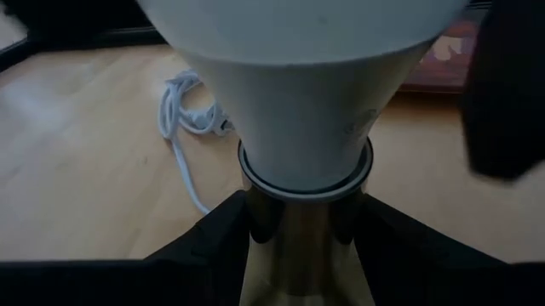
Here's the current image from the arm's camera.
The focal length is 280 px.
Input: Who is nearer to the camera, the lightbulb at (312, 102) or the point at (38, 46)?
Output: I'd say the lightbulb at (312, 102).
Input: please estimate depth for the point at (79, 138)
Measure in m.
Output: 0.24 metres, roughly.
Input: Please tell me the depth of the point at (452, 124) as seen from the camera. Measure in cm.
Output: Maybe 20 centimetres.
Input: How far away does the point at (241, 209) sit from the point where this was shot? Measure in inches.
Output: 3 inches, roughly.
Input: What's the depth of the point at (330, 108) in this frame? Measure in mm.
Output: The camera is 50 millimetres from the point at (330, 108).
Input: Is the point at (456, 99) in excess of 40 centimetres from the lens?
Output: no
